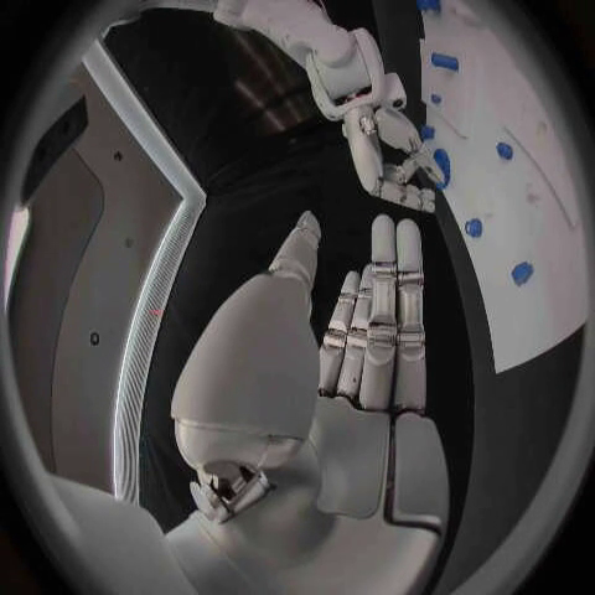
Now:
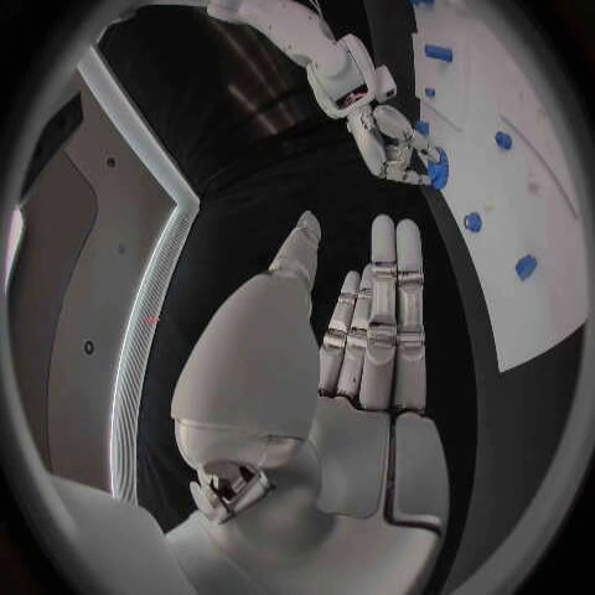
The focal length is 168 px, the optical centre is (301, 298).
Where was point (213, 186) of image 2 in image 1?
[219, 182]
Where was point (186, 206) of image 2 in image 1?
[192, 201]
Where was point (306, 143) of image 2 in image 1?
[312, 141]
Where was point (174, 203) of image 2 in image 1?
[180, 198]
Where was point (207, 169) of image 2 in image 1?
[213, 165]
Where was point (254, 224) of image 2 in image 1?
[260, 221]
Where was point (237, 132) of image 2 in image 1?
[243, 128]
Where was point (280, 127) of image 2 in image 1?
[288, 123]
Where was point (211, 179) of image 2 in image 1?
[217, 174]
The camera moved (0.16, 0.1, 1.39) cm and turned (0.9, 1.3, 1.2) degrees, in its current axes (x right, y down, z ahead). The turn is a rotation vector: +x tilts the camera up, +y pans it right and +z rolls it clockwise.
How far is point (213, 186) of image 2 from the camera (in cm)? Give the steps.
Same point in image 1: (219, 182)
Lens distortion: too large to triangulate
Depth ~ 151.8 cm
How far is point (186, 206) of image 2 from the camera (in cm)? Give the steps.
Same point in image 1: (192, 201)
Lens distortion: too large to triangulate
Depth ~ 145.5 cm
